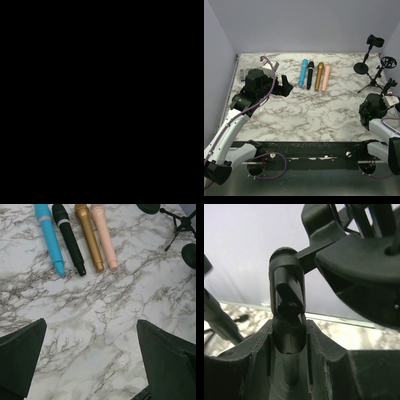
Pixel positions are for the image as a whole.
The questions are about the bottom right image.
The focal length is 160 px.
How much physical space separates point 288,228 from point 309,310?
7.45 inches

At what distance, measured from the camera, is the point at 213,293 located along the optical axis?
1.435ft

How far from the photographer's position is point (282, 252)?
0.102 meters

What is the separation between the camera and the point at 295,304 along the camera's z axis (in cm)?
9.1

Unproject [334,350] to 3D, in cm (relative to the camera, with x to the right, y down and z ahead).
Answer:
(1.6, 2.4, 7.8)

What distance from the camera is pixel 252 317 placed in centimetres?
36.2

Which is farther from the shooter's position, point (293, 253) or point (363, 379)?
point (293, 253)

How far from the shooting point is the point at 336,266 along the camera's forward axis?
6.8cm

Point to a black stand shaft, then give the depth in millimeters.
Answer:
(288, 343), 116 millimeters

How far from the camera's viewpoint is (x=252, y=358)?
7.6cm

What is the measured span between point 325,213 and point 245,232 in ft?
0.646

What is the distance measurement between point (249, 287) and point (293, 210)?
0.698ft

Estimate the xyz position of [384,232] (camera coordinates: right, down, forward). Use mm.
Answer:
(39, -33, 76)

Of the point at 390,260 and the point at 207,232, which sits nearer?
the point at 390,260

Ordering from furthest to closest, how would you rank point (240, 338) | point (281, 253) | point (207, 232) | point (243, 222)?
point (207, 232) → point (243, 222) → point (240, 338) → point (281, 253)

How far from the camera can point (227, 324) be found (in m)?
0.188

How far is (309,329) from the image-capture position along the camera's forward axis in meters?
0.116

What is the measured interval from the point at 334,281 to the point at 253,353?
0.055 m
